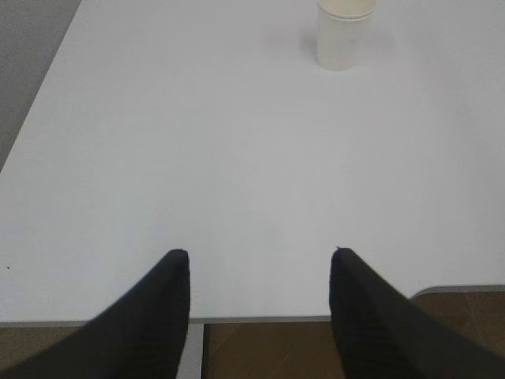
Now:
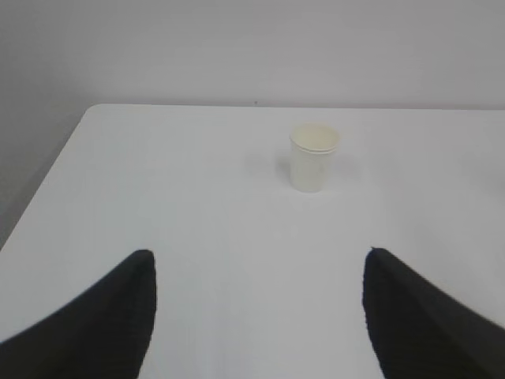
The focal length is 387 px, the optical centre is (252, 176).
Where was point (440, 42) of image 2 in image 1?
out of view
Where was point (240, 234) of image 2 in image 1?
[262, 115]
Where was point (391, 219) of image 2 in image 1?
[429, 96]
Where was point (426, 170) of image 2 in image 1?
[472, 41]
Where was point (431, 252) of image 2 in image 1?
[471, 129]
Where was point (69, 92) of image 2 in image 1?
out of view
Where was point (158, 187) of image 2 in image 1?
[173, 68]
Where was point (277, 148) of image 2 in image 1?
[302, 22]
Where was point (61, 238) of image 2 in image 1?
[76, 122]
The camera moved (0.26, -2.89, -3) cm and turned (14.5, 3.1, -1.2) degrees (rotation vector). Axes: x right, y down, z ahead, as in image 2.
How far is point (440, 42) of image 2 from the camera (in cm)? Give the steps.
In image 1: out of view, so can't triangulate
Depth ~ 71.4 cm
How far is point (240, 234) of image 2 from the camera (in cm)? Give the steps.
In image 1: (262, 115)
Lens distortion: small
Corrected for the turn = (262, 115) rotated by (-14.5, -3.1, 1.2) degrees = (241, 214)
Parallax in y = 214 - 234 = -20 px
Pixels from centre = 214 - 176 = 38 px
Depth = (focal length * move down - pixels from centre * move ahead) / parallax = (387 * (-2.89) - 38 * (-3)) / (-20) = (-1118.43 - (-114)) / (-20) = -1004.43 / (-20) = 50.2 cm
